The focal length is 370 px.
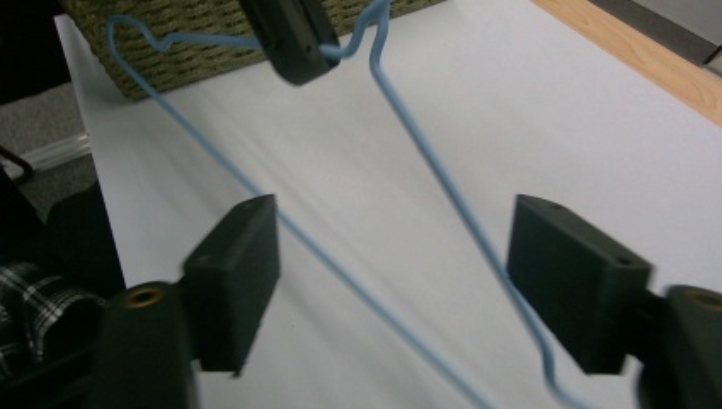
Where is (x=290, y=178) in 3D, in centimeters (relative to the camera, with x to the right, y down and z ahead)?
(-5.7, -2.1, 30.5)

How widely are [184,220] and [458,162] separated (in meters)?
0.226

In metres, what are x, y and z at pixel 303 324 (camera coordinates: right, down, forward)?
(-0.037, 0.080, 0.244)

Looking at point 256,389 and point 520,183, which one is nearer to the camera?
point 256,389

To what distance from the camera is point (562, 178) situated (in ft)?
1.008

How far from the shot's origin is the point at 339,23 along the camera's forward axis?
0.388 m

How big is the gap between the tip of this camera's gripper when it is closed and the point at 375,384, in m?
0.154

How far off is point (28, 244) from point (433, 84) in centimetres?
43.4

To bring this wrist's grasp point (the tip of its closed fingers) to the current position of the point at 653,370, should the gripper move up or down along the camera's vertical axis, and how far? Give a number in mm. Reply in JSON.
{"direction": "down", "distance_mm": 24}

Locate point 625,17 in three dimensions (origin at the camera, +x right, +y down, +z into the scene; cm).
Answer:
(35.2, -24.7, 48.7)

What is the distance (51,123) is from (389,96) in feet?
4.351

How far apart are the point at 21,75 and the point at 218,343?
4.415 feet

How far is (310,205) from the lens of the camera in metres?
0.291

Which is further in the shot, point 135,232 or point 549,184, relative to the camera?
point 549,184

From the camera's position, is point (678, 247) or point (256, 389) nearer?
point (256, 389)

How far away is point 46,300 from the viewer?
0.283 metres

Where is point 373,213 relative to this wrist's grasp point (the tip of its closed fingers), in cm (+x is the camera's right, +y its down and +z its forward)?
(0.2, 0.1, 17.6)

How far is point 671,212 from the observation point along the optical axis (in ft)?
0.952

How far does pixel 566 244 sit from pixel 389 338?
17.9 cm

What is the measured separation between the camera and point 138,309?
0.212 ft

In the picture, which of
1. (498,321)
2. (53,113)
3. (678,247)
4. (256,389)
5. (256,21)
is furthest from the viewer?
(53,113)

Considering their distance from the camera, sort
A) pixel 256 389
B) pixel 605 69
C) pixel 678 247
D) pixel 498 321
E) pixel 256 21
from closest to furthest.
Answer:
1. pixel 256 21
2. pixel 256 389
3. pixel 498 321
4. pixel 678 247
5. pixel 605 69

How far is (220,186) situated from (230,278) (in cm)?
25.0

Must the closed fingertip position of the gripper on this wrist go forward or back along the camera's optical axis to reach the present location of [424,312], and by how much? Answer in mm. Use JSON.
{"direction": "forward", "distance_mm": 137}

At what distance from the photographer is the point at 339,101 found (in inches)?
13.83

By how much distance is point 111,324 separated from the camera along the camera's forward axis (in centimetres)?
6.1

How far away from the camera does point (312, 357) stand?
23.4 cm
